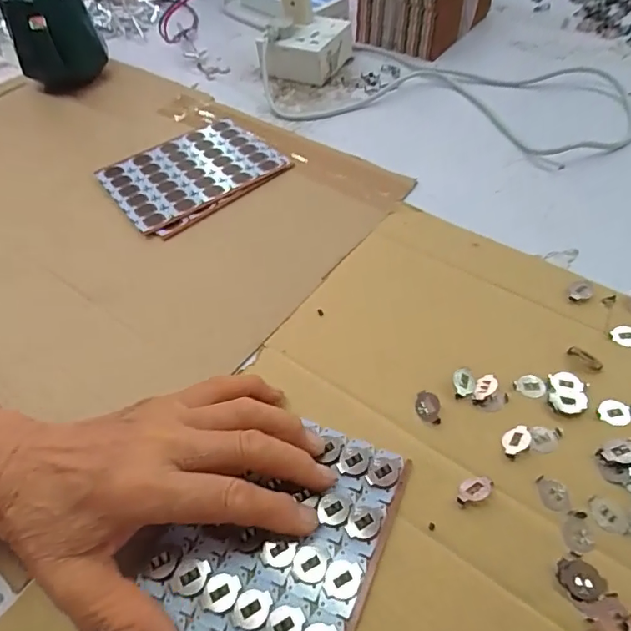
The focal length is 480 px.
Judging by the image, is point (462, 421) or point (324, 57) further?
point (324, 57)

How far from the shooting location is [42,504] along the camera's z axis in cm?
23.3

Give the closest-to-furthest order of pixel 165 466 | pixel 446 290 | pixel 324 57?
pixel 165 466 < pixel 446 290 < pixel 324 57

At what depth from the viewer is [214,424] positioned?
257 mm

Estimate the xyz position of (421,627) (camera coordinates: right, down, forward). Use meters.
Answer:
(0.052, 0.152, 0.234)

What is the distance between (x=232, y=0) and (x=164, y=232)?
1.816 feet

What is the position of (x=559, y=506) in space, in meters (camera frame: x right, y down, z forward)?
(0.135, 0.105, 0.263)

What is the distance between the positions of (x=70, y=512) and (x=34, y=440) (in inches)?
2.01

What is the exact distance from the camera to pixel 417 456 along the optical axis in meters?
0.286

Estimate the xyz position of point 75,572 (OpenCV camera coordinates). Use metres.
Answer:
(-0.109, 0.117, 0.223)

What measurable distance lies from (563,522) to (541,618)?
0.168 feet

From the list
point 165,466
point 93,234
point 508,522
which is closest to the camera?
point 165,466

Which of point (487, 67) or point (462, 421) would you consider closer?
point (462, 421)

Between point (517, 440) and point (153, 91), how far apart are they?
56.5 cm

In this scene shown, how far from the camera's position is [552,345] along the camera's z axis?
0.330 metres

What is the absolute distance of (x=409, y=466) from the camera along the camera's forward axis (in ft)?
0.919

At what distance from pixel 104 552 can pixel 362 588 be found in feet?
0.416

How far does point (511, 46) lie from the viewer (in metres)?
0.618

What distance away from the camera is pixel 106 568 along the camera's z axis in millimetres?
228

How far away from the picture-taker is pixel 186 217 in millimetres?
435

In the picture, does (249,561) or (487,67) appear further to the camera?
(487,67)

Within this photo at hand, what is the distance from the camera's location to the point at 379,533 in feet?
0.847

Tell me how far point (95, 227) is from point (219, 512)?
1.037 feet
